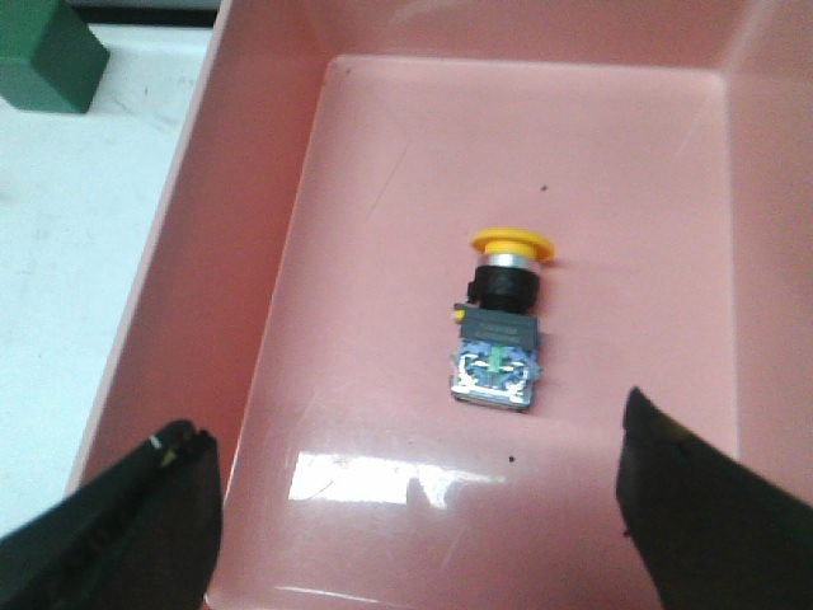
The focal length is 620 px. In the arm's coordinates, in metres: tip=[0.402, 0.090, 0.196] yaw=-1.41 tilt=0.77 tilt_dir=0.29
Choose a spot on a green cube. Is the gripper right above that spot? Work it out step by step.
Green cube: at (52, 57)
Where the gripper would land: (468, 516)
Error right in the picture ≈ -0.216 m
Error up in the picture ≈ 0.248 m
Picture right, in the arm's axes = (cos(yaw), sin(yaw)) = (cos(-1.41), sin(-1.41)) = (0.160, -0.987)
Picture up, in the arm's axes = (-sin(yaw), cos(yaw)) = (0.987, 0.160)
Move = error right * picture right + error up * picture up = -0.216 * (0.160, -0.987) + 0.248 * (0.987, 0.160) = (0.210, 0.253) m
Target = tip + move = (0.402, 0.090) + (0.210, 0.253) = (0.612, 0.343) m
Length of the move = sqrt(0.210^2 + 0.253^2) = 0.329 m
Lined up (within 0.02 m)? 0.329 >= 0.02, so no
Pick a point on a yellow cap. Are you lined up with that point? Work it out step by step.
Yellow cap: at (498, 240)
Where the gripper would land: (468, 516)
Error right in the picture ≈ 0.023 m
Error up in the picture ≈ 0.116 m
Picture right, in the arm's axes = (cos(yaw), sin(yaw)) = (cos(-1.41), sin(-1.41)) = (0.160, -0.987)
Picture up, in the arm's axes = (-sin(yaw), cos(yaw)) = (0.987, 0.160)
Move = error right * picture right + error up * picture up = 0.023 * (0.160, -0.987) + 0.116 * (0.987, 0.160) = (0.118, -0.004) m
Target = tip + move = (0.402, 0.090) + (0.118, -0.004) = (0.520, 0.086) m
Length of the move = sqrt(0.118^2 + (-0.004)^2) = 0.118 m
Lined up (within 0.02 m)? 0.118 >= 0.02, so no
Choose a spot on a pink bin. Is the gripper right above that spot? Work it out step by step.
Pink bin: at (362, 134)
Where the gripper would land: (468, 516)
Error right in the picture ≈ -0.047 m
Error up in the picture ≈ 0.205 m
Picture right, in the arm's axes = (cos(yaw), sin(yaw)) = (cos(-1.41), sin(-1.41)) = (0.160, -0.987)
Picture up, in the arm's axes = (-sin(yaw), cos(yaw)) = (0.987, 0.160)
Move = error right * picture right + error up * picture up = -0.047 * (0.160, -0.987) + 0.205 * (0.987, 0.160) = (0.195, 0.079) m
Target = tip + move = (0.402, 0.090) + (0.195, 0.079) = (0.597, 0.169) m
Length of the move = sqrt(0.195^2 + 0.079^2) = 0.210 m
Lined up (within 0.02 m)? 0.210 >= 0.02, so no
